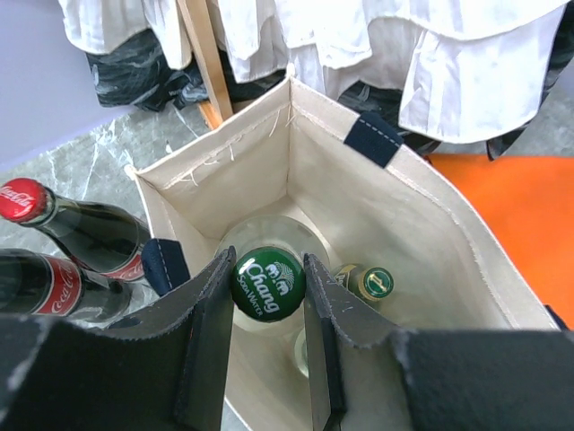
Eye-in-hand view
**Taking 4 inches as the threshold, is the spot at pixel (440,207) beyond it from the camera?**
Yes

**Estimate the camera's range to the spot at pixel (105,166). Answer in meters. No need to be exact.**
0.52 meters

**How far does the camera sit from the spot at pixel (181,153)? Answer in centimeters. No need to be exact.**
25 centimeters

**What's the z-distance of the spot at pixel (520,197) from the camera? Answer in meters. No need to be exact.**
0.48 meters

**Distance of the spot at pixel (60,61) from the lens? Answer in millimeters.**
432 millimeters

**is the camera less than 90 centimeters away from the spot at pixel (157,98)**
Yes

